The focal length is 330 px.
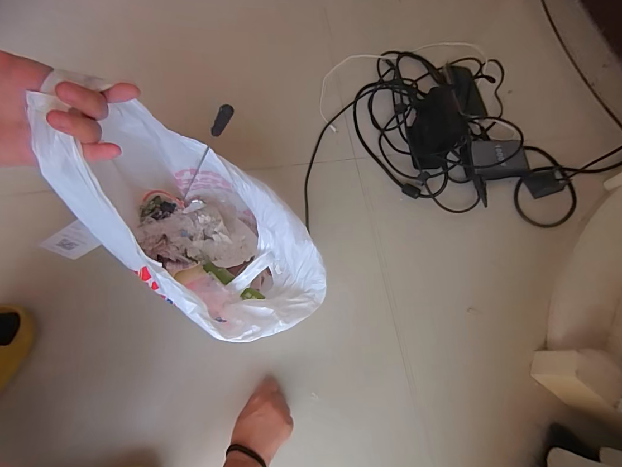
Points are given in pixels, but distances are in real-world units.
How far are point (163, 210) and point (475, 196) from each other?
59.3cm

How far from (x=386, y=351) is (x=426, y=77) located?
2.125 feet

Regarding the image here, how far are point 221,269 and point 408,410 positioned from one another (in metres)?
0.400

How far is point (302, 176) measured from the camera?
687 millimetres

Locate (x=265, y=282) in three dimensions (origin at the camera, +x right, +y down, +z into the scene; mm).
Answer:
(-72, 78, 519)

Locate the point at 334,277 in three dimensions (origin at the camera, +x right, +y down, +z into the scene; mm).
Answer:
(48, 90, 666)

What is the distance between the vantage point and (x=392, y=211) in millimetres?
666

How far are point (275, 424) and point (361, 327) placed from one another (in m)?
0.245

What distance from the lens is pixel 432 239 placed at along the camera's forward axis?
64.2cm

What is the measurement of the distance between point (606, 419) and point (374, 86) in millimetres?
730

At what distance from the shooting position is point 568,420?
0.512 metres

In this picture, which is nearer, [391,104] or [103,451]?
[103,451]

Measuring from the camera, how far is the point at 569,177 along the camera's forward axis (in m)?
0.672

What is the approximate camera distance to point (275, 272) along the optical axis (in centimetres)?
45.0

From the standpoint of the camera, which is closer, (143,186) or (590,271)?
(143,186)

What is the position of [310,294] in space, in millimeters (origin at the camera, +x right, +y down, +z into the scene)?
(-1, 81, 436)

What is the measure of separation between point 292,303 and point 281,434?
0.188 m

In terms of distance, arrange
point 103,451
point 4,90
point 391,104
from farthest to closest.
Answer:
1. point 391,104
2. point 103,451
3. point 4,90

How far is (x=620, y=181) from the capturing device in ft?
2.234

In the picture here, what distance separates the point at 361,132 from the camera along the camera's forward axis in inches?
28.72

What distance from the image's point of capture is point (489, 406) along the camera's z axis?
53.6 centimetres

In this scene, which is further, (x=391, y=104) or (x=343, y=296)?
(x=391, y=104)

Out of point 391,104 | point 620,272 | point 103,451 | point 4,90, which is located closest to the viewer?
point 4,90
